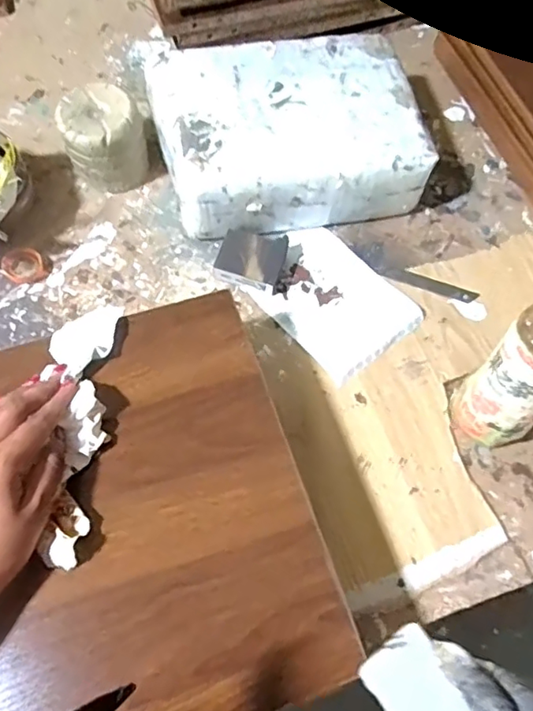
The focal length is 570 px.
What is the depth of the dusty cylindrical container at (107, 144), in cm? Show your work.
Edges: (102, 82), (102, 191)
Actual size ≈ 12.4 cm
Apparent size = 191 - 82 = 109 px
Depth = focal length * actual size / apparent size = 570 * 12.4 / 109 = 64.8 cm
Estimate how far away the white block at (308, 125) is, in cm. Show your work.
Edges: (159, 140), (434, 141)
Actual size ≈ 31.1 cm
Apparent size = sqrt((434 - 159)^2 + (141 - 140)^2) = 275 px
Depth = focal length * actual size / apparent size = 570 * 31.1 / 275 = 64.5 cm
